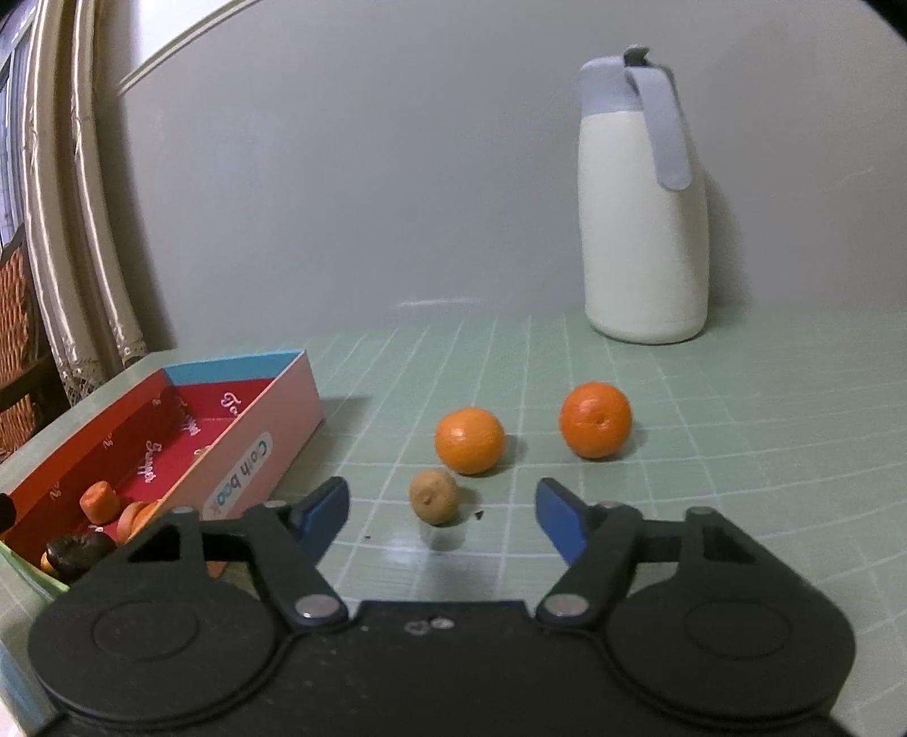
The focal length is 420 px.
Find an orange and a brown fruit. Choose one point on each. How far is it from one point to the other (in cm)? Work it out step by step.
Orange: pixel (596, 418), depth ≈ 21.3 cm
Brown fruit: pixel (432, 490), depth ≈ 19.9 cm
Offset across the image ≈ 9.2 cm
Depth offset = 21.3 - 19.9 = 1.4 cm
Distance = √(offset across the image² + depth offset²) = √(9.2² + 1.4²) = 9.3 cm
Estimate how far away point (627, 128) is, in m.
0.27
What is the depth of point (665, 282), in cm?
31.7
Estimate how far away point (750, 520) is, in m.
0.16
